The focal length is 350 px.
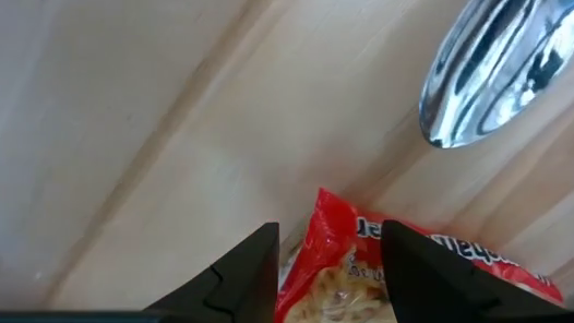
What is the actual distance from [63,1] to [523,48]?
9.8 cm

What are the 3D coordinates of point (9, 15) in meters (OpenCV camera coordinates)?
(-0.059, -0.031, 0.078)

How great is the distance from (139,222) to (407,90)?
91 millimetres

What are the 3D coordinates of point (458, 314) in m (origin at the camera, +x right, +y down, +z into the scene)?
(0.031, 0.028, 0.062)

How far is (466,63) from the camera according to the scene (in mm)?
74

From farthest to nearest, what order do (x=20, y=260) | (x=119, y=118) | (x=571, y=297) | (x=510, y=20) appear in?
(x=571, y=297)
(x=20, y=260)
(x=119, y=118)
(x=510, y=20)

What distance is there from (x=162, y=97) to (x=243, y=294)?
2.16 inches

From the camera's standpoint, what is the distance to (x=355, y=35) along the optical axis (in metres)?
0.09

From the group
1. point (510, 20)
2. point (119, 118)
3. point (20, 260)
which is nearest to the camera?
point (510, 20)

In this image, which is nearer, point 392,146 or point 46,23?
point 46,23

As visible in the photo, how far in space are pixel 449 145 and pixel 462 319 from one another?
43 millimetres

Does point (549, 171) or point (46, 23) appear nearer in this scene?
point (46, 23)

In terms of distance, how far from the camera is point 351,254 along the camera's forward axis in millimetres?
96

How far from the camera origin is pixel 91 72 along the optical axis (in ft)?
0.28

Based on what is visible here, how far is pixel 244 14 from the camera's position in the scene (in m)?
0.08

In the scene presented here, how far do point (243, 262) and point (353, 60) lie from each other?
0.06 meters

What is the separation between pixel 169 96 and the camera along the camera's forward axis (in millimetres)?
92

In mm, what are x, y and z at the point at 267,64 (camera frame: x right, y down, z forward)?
(-5, -25, 91)

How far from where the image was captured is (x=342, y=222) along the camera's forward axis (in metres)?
0.10

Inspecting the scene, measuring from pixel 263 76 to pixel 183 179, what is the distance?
39 mm

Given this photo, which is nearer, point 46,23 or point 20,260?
point 46,23

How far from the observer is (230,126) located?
0.10 m

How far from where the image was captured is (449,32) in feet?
0.30
